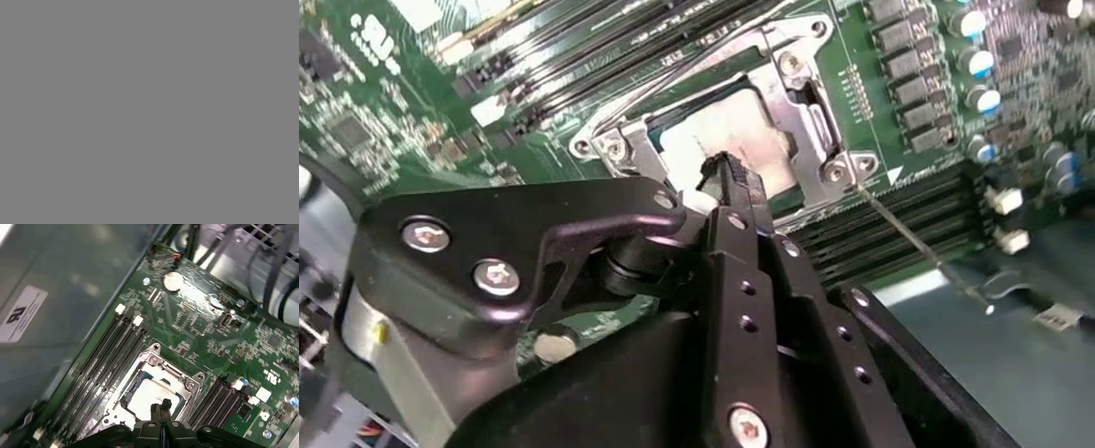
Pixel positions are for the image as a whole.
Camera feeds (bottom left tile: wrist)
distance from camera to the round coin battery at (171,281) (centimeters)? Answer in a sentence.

In this image, the depth of the round coin battery at (171,281) is roughly 19.1cm.

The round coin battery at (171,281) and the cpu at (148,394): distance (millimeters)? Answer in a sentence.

Measured in 3D, the distance from the round coin battery at (171,281) to the cpu at (148,394) is 118mm.

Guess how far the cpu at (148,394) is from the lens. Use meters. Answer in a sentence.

The cpu at (148,394) is at a depth of 0.189m.

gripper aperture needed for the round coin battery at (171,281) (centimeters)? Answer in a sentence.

The real-world width of the round coin battery at (171,281) is close to 2.2cm.

